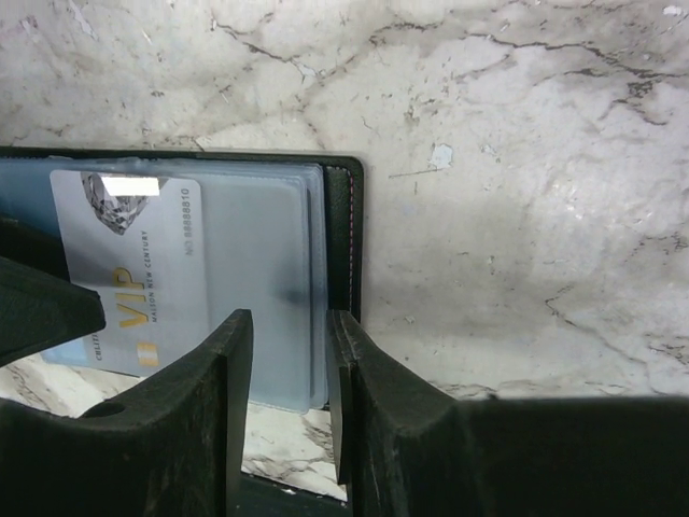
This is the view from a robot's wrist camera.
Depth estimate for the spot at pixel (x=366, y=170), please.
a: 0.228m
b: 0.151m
b: 0.151m

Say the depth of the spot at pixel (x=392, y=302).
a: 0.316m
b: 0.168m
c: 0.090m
b: 0.168m

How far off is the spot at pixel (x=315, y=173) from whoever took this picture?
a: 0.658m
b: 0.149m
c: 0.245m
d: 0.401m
b: 0.149m

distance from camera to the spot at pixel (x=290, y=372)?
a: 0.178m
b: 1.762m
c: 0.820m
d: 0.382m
a: 0.178m

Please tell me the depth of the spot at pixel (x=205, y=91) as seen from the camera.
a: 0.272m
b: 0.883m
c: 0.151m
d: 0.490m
c: 0.151m

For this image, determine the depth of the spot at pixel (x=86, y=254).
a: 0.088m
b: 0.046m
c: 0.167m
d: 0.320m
c: 0.167m

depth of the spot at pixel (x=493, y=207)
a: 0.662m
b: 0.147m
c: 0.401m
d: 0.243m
b: 0.147m

